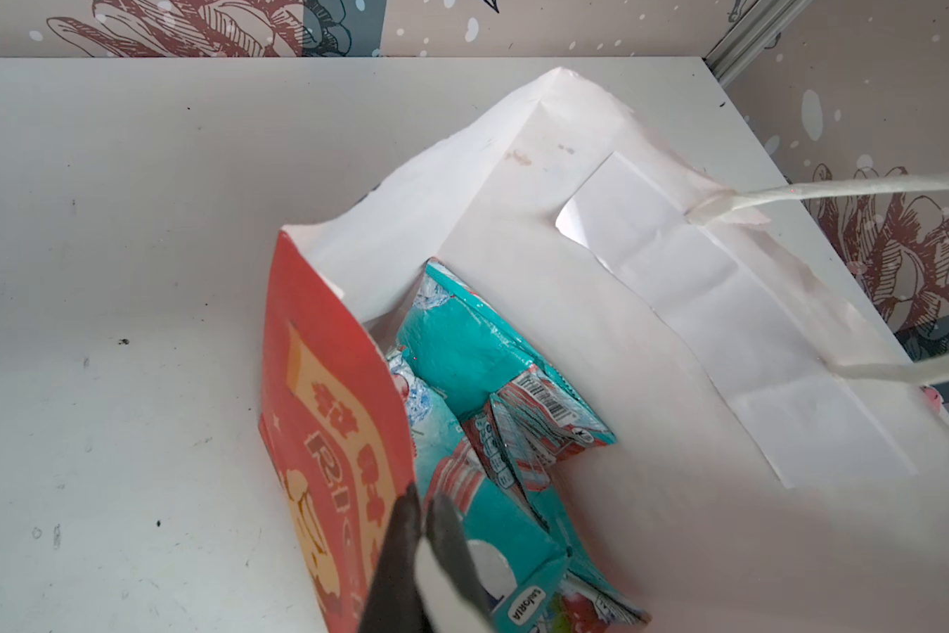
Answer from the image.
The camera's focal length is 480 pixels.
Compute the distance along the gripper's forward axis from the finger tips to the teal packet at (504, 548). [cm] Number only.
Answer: 7.7
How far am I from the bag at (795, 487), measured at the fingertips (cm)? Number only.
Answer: 18.4
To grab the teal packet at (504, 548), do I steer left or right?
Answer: right
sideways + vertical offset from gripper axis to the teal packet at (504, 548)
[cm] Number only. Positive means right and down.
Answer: [4.1, 12.9]
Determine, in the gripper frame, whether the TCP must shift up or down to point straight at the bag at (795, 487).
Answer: down
